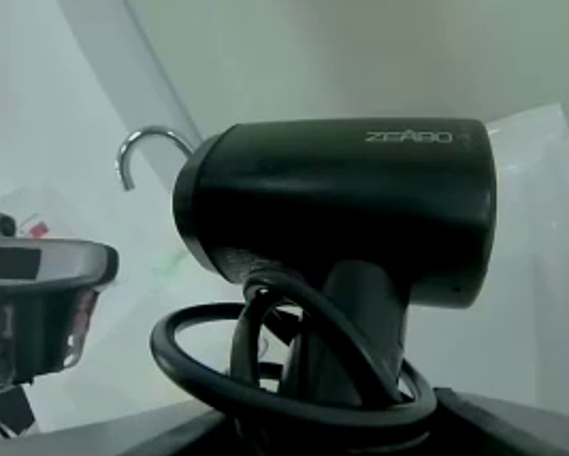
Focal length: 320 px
black hair dryer (x, y) ... x=339, y=209
pixel x=169, y=235 distance to camera ... 845 mm
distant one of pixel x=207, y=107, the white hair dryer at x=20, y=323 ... not in frame
pixel x=527, y=246 z distance from camera ... 221 mm
